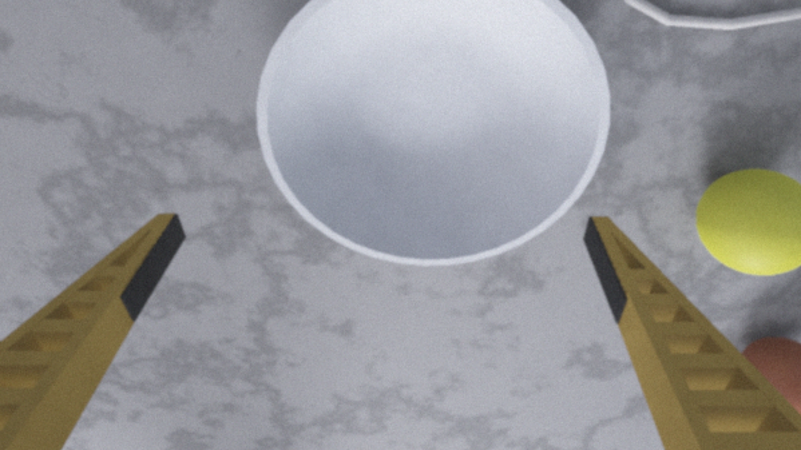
left or right from the fingertips to the bowl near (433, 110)	right
the ball near (794, 374) lateral position vs fingertips	183 mm to the right
the ball near (760, 222) L/R of the fingertips	right
